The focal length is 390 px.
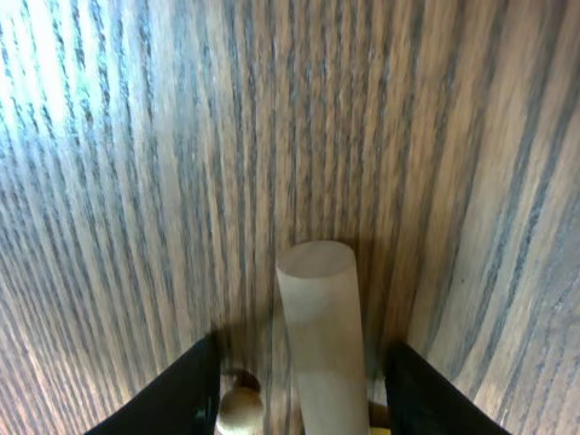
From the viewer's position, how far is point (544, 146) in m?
0.070

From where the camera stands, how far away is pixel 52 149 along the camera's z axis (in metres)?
0.076

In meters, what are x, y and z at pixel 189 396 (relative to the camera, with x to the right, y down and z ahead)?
(-0.018, 0.032, 0.071)

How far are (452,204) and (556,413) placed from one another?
0.072 m

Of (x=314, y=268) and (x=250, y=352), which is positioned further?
(x=250, y=352)

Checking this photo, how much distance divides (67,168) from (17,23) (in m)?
0.025

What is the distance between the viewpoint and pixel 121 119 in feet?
0.238

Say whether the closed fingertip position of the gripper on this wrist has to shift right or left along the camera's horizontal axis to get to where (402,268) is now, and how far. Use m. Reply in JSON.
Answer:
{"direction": "right", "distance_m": 0.022}

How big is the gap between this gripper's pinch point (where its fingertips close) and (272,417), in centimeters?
2.4

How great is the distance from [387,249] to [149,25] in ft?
0.197

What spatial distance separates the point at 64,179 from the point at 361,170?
5.8cm

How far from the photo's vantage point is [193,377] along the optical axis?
0.074 meters

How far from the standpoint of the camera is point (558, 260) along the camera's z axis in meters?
0.081

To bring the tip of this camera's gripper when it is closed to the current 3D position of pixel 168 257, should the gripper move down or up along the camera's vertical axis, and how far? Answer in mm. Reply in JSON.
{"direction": "up", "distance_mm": 25}

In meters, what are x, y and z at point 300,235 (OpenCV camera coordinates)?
(0.002, 0.004, 0.081)

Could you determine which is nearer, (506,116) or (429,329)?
(506,116)

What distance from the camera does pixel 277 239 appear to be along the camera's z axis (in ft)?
0.267

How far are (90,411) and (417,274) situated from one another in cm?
9.5

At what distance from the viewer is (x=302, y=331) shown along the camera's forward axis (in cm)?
7.4

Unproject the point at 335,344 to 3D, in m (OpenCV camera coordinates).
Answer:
(0.009, 0.024, 0.074)

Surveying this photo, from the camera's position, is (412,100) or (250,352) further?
(250,352)

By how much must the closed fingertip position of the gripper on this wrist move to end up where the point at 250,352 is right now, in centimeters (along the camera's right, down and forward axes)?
(-1.2, -0.1, 0.1)

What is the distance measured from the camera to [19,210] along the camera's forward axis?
0.082m

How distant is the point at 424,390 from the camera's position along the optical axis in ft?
0.221

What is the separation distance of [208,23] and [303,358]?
63 mm
